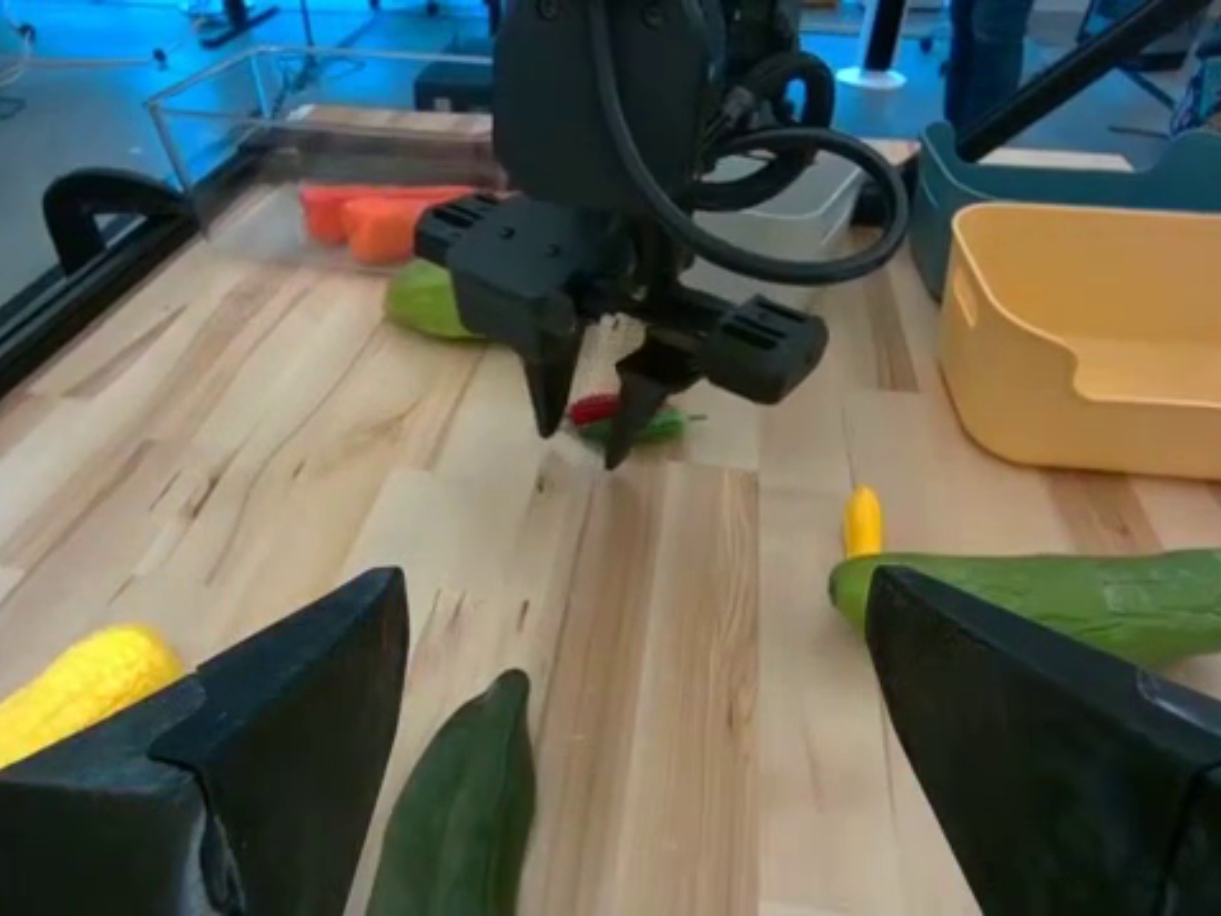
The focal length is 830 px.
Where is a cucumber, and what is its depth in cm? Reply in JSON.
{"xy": [461, 815], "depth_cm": 24.1}
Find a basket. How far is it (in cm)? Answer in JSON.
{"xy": [1156, 332], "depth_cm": 46.9}
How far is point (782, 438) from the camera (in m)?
0.418
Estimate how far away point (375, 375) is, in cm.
45.9
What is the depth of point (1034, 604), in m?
0.293
